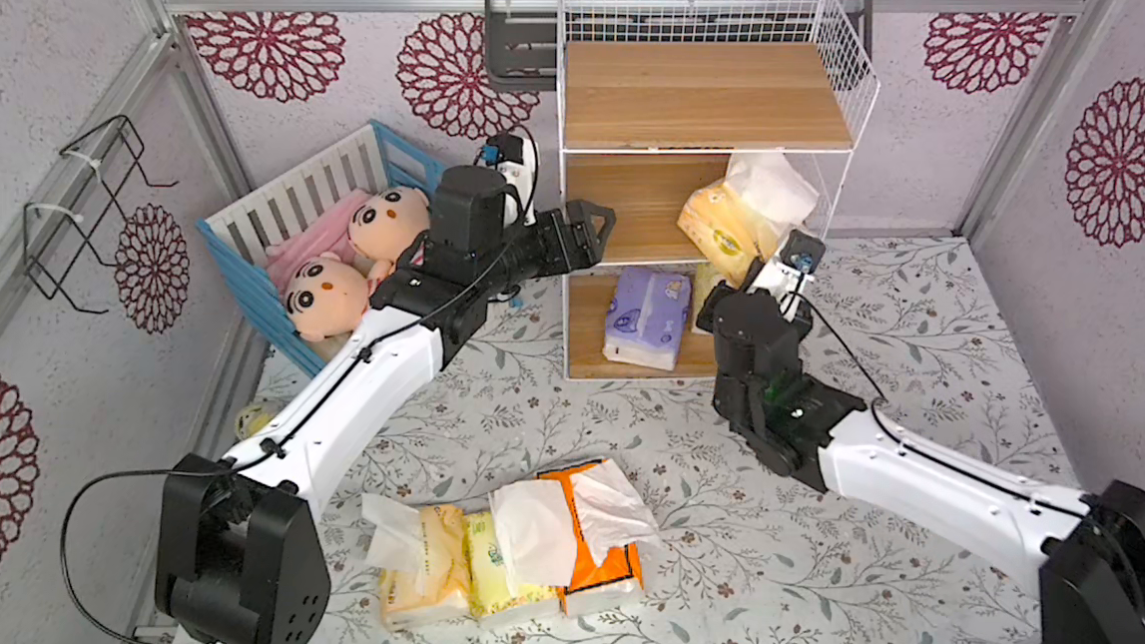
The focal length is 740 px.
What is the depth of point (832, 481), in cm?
60.5
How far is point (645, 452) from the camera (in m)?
0.99
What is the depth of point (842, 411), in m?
0.63
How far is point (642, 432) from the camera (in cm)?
100.9
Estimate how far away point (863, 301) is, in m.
1.16
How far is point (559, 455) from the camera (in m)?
0.99
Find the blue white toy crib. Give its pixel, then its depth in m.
(245, 232), 1.006 m
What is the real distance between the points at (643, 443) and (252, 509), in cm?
59.3
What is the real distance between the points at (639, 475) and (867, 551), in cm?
29.0
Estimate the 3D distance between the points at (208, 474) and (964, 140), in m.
1.14
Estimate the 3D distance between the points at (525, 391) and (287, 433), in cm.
57.0
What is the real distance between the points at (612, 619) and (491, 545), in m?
0.16
